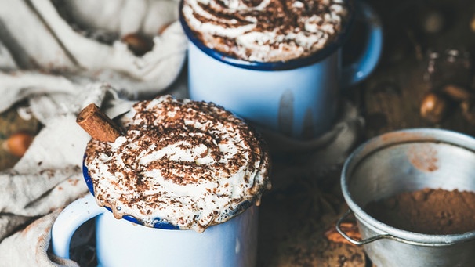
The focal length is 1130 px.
### Can you tell me whether the hazelnut at x=138, y=43 or the hot chocolate at x=179, y=164 is the bigger object?
The hot chocolate.

### I'd like to know the width of the cinnamon stick.
1.2 centimetres.

### quick check: the hazelnut at x=138, y=43 or the hot chocolate at x=179, y=164 closer to cam?
The hot chocolate.

